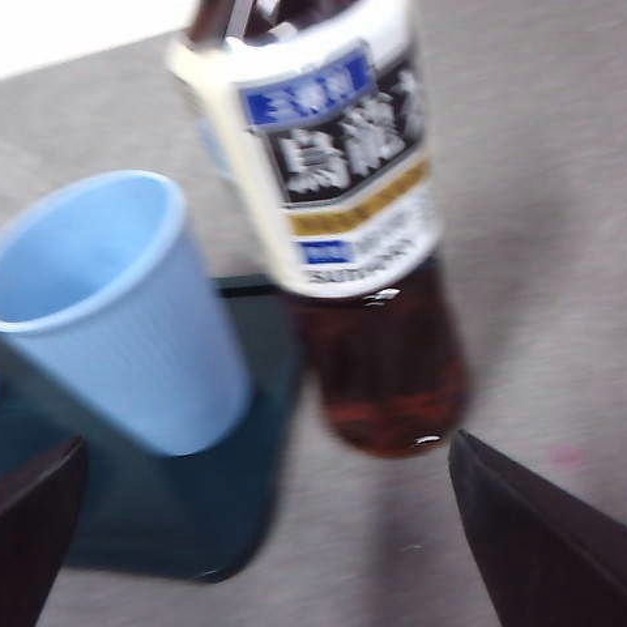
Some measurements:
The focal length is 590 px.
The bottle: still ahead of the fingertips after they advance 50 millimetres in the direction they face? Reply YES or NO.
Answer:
NO
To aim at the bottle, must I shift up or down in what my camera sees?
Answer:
Up
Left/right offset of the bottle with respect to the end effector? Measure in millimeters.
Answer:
Right: 7 millimetres
